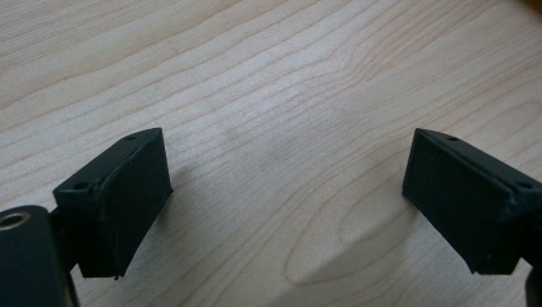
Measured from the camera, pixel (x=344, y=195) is 10.5 cm away.
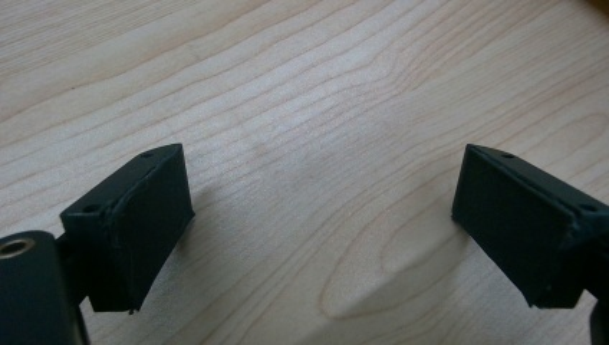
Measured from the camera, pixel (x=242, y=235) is 10.3 cm away.
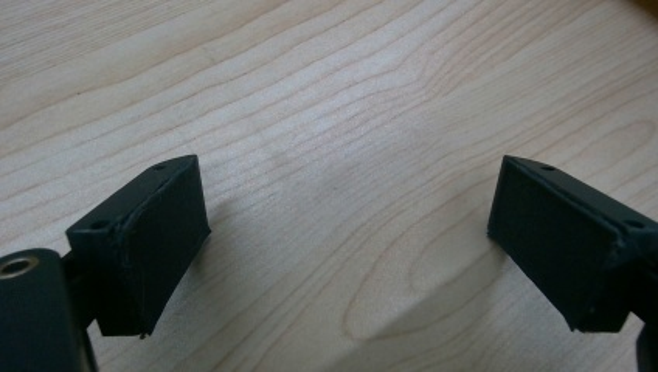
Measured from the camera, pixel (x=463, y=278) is 10.1 cm away.
